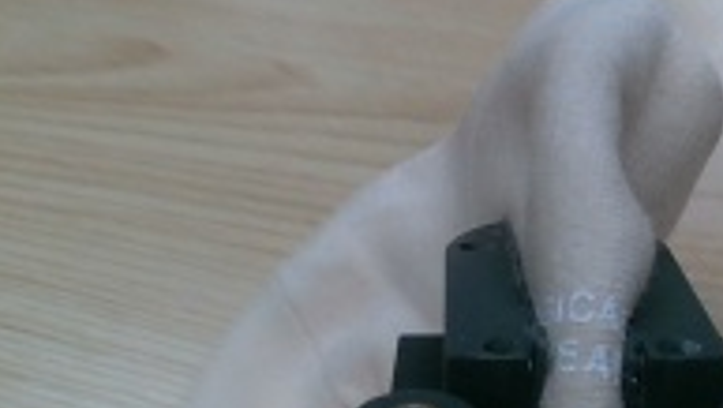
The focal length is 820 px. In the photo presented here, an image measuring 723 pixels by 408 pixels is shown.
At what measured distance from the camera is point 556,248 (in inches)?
3.34

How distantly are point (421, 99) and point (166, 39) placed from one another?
0.07m

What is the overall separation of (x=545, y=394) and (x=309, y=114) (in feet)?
0.38

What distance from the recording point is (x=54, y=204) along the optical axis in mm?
181

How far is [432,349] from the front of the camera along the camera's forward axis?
0.295 feet

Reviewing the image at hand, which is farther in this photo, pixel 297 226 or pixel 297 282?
pixel 297 226

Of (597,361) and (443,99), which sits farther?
(443,99)

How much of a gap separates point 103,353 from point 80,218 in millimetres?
34

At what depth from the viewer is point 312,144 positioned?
0.18 m

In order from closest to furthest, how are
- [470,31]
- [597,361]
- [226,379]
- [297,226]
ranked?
[597,361], [226,379], [297,226], [470,31]

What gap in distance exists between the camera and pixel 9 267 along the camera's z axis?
172mm

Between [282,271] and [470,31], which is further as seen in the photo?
[470,31]

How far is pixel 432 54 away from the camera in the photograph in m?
0.19

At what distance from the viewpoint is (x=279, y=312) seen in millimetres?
140

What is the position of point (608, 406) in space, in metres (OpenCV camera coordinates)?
(0.024, 0.020, 0.076)

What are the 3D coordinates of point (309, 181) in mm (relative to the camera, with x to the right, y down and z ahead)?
(-10, -4, 172)

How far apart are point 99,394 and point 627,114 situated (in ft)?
0.34

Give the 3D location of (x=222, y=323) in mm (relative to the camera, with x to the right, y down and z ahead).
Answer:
(-25, 22, 153)

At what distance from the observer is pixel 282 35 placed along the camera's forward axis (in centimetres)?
20.2

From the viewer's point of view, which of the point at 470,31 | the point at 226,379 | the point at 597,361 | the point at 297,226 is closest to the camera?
the point at 597,361

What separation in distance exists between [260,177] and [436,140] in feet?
0.12

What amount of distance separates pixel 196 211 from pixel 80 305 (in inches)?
1.11

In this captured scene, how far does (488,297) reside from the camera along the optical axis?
86 mm
